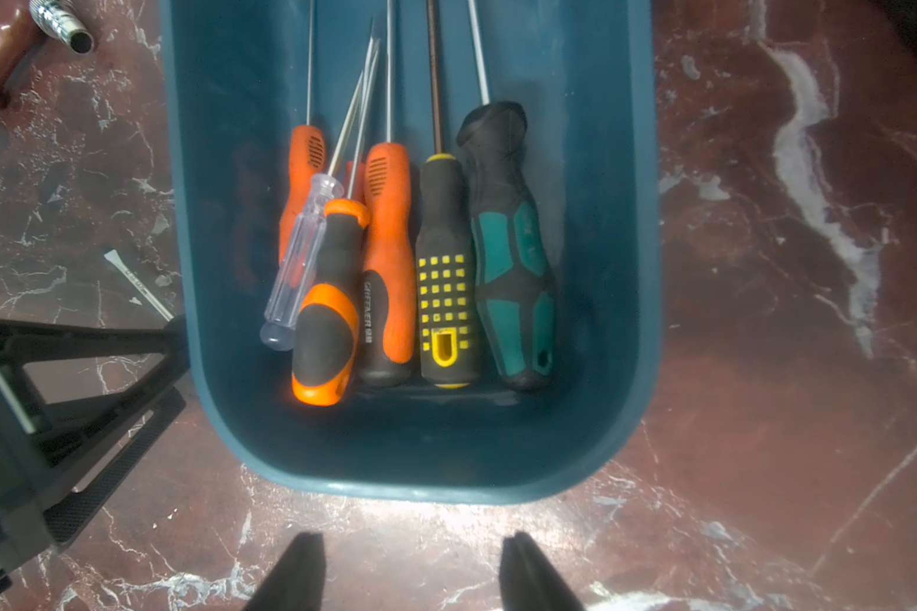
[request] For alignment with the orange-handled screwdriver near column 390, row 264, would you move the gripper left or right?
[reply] left
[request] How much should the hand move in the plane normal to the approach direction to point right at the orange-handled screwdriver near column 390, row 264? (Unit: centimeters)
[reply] left 1.0 / up 3.4
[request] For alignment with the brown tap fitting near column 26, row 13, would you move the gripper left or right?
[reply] left
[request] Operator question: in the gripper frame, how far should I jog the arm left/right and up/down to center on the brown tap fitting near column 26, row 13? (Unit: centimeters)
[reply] left 23.9 / up 14.1
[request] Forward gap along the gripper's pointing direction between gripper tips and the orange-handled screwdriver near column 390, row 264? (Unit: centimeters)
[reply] 10.2
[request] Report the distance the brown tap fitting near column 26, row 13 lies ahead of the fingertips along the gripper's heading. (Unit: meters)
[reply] 0.233
